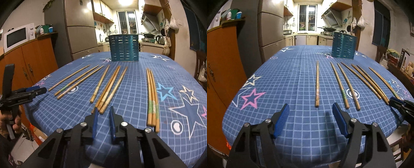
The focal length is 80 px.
Q: From this vantage point, how far off is the point at 95,46? Use a full sentence.
A: The point at 95,46 has a depth from the camera of 114cm.
Q: Compare the depth of the teal utensil holder at 123,47 and the point at 141,78; which is closer to the camera? Use a full sentence.
A: The teal utensil holder at 123,47 and the point at 141,78 differ in depth, and the closer of them is the point at 141,78.
Q: Pick the nearer of the point at 69,123 and the point at 164,127. Use a full sentence.
A: Checking the point at 69,123 against the point at 164,127, the one with less depth is the point at 164,127.
Q: How far into the scene is the point at 100,152, counting from the camera? Use a full sentence.
A: The camera depth at the point at 100,152 is 8cm.
